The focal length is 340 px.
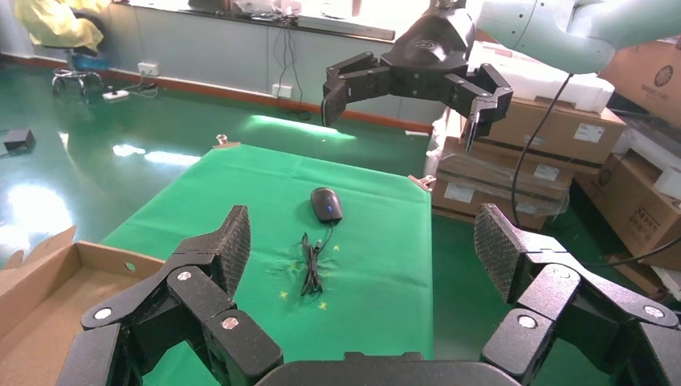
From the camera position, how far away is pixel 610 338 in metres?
0.09

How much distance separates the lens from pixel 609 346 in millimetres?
95

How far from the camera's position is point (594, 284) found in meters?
0.10

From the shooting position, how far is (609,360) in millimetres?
96
